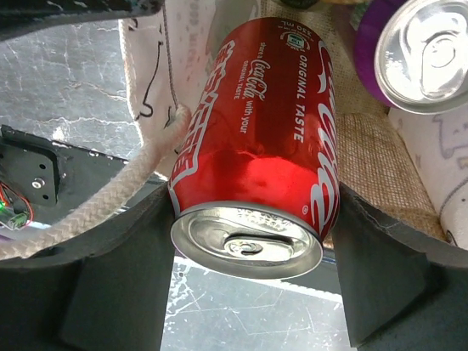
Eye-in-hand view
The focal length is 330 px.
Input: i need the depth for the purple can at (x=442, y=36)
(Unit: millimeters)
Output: The depth is 131 mm.
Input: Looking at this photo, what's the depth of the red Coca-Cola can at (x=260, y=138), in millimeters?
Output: That's 107 mm.
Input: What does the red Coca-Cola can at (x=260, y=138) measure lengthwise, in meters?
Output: 0.116 m, roughly.
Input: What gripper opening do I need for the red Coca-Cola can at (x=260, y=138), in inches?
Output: Roughly 2.3 in.
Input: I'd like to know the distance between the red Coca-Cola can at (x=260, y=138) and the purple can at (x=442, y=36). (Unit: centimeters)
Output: About 8.8 cm.
